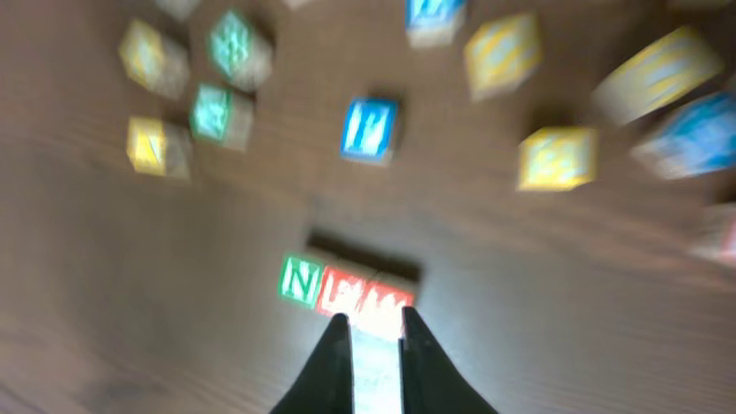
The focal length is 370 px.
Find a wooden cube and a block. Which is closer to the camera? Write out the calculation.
Wooden cube: pixel (242, 51), depth: about 26.6 cm
Block: pixel (671, 68), depth: about 19.8 cm
Compare the depths: 19.8 < 26.6
Closer: block
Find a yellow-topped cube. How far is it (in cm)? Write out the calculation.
Pixel: (558, 156)
Endpoints: (557, 128), (557, 190)
Apparent span = 190 - 128 = 62 px
True span: about 3.6 cm
Depth = focal length * true span / apparent span = 370 * 3.6 / 62 = 21.5 cm
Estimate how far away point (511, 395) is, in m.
0.249
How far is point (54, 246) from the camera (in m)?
0.357
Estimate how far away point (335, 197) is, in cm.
28.1
